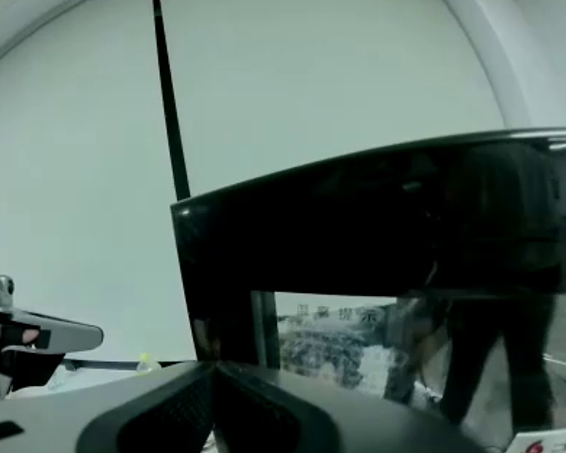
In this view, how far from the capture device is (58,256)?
638 millimetres

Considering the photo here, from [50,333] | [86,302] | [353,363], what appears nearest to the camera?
[50,333]

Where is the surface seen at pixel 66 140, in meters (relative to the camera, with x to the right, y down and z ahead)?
(-0.918, -0.434, 0.646)

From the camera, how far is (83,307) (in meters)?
0.66

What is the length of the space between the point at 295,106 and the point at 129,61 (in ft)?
2.46

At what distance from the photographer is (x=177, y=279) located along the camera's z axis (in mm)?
752

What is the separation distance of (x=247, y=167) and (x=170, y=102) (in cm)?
42.5

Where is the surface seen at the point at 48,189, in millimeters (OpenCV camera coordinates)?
(-1022, -212, 627)

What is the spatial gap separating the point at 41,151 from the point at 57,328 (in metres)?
1.13

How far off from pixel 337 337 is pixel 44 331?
70.8 centimetres

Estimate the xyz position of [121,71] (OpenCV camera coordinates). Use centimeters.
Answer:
(-64.4, -71.7, 69.6)

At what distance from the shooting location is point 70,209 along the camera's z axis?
25.74 inches

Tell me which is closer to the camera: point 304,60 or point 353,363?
point 353,363

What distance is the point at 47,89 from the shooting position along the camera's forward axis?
2.002ft

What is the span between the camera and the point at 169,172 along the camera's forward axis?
2.439 feet

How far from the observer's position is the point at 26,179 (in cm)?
59.4

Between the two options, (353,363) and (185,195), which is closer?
(353,363)

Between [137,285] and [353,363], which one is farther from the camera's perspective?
[137,285]

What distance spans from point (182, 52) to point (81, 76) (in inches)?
19.57

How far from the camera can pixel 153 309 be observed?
72.8 cm

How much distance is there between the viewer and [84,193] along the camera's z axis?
0.67m

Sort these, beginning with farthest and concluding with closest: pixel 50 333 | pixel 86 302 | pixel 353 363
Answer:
pixel 86 302
pixel 353 363
pixel 50 333

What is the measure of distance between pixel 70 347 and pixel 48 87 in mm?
1347
